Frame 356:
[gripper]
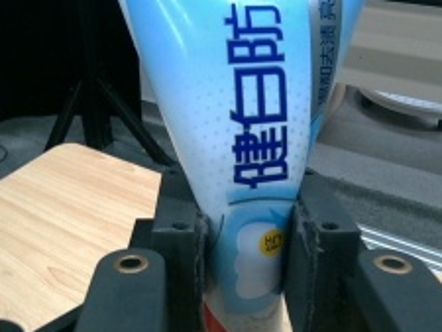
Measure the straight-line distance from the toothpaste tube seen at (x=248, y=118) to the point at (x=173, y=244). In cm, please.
2.7 centimeters
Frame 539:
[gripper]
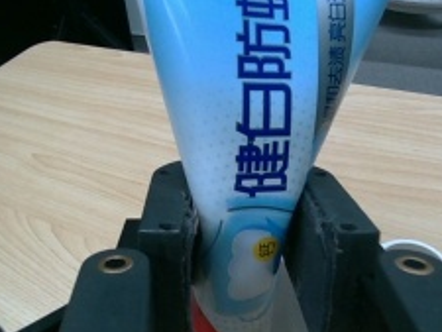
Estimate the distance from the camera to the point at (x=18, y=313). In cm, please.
23.8 centimeters
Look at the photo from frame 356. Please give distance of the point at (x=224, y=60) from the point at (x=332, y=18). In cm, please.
2.2 centimeters
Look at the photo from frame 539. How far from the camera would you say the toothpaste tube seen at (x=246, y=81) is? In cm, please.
7.6 centimeters
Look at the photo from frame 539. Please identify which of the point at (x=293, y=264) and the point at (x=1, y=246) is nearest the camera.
The point at (x=293, y=264)
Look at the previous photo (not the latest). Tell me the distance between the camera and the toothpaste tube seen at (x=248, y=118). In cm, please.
7.9 centimeters
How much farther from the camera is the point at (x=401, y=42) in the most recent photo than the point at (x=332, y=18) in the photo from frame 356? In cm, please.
159.1 centimeters
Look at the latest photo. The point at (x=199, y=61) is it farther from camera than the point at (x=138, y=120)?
No
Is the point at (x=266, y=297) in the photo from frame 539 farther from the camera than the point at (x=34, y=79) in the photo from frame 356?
No
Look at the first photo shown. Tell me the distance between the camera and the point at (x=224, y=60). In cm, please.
7.6 centimeters
